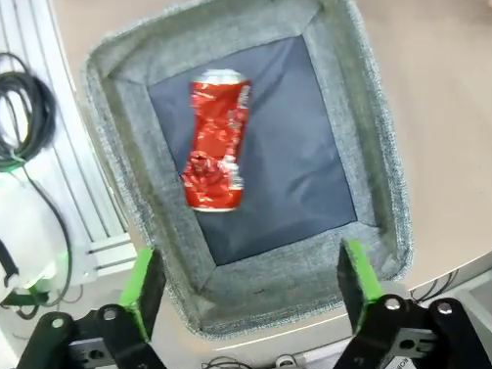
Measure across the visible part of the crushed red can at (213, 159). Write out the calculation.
True size ≈ 12.3 cm
Edge pixels: (210, 210), (220, 70)
Size in pixels = √((220 - 210)² + (210 - 70)²) = 140 px
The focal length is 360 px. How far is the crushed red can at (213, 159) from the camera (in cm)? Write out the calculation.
Depth = focal length × true size / size in pixels = 360 × 12.3 / 140 = 31.6 cm
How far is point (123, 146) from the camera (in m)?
0.28
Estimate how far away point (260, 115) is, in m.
0.34
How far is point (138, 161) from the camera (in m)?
0.31
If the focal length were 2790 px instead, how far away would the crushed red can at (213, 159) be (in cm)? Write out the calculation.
Depth = focal length × true size / size in pixels = 2790 × 12.3 / 140 = 245.1 cm
